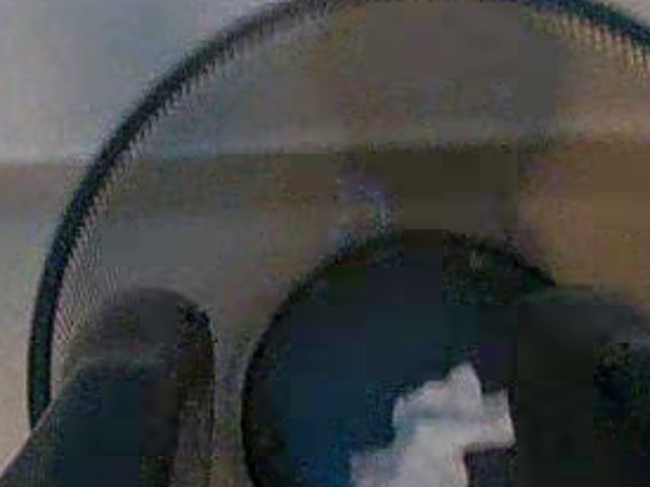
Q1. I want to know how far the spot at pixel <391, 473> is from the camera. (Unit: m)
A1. The depth is 0.551 m.

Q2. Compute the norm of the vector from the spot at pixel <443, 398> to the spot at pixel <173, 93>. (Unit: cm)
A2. 27.5 cm

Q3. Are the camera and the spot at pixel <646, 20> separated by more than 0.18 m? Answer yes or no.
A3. yes

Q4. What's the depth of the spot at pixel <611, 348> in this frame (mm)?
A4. That's 77 mm.

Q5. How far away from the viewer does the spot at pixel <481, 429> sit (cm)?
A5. Estimated at 54.2 cm.

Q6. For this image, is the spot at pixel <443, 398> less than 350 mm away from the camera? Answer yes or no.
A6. no

